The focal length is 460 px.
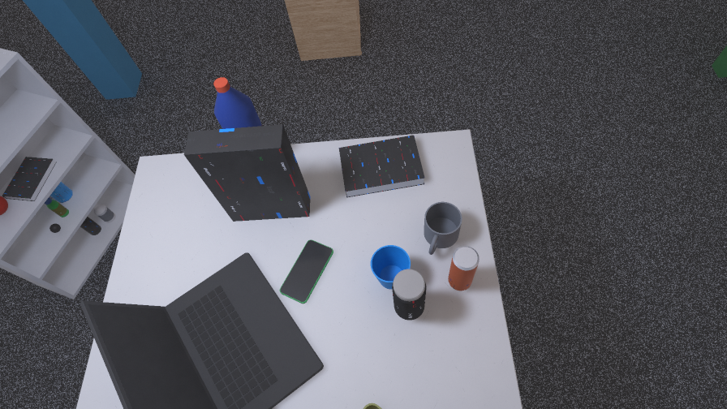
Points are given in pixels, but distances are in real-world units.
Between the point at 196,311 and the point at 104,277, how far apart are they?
1359 mm

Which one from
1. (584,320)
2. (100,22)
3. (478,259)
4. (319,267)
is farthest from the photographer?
(100,22)

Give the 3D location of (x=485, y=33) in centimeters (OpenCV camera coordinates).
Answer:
(71.4, -99.9, 267.4)

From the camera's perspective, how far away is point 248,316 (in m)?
1.024

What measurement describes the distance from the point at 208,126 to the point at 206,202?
1.453 m

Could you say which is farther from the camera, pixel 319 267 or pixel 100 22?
pixel 100 22

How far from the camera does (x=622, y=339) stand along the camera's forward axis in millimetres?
1785

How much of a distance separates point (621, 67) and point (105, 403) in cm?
270.0

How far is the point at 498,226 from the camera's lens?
2068 mm

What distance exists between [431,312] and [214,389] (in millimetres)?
486

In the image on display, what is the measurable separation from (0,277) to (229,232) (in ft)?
5.719

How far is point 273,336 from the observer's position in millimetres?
997

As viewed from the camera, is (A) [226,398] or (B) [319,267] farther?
(B) [319,267]

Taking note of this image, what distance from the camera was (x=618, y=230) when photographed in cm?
200.6

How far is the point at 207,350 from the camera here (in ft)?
3.266

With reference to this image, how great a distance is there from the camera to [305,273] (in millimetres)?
1066

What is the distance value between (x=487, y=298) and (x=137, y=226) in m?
0.887

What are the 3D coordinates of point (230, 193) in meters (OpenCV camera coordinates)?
(-0.302, -0.025, 1.042)

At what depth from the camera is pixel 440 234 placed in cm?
101.4

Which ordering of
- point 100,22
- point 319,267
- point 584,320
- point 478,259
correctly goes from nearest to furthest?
point 478,259 < point 319,267 < point 584,320 < point 100,22

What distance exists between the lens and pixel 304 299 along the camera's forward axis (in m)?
1.035

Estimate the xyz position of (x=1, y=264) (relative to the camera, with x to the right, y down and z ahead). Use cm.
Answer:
(-135.4, 22.3, 170.9)
